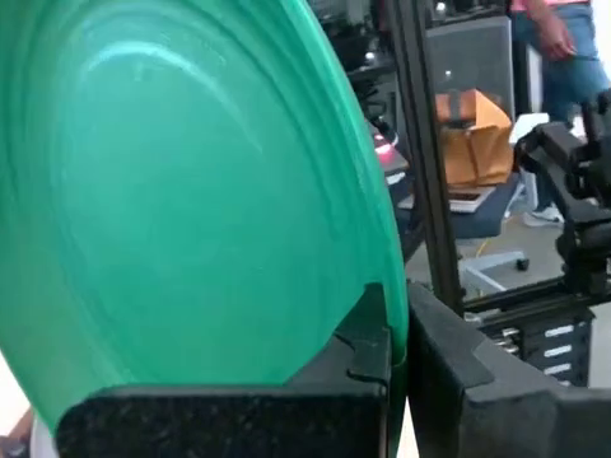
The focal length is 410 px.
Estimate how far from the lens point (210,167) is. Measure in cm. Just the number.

14

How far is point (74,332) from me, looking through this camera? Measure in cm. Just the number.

19

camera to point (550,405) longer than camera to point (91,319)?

No.

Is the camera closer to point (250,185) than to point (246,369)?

Yes.

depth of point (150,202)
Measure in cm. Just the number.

16

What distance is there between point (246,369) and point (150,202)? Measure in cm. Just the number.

7

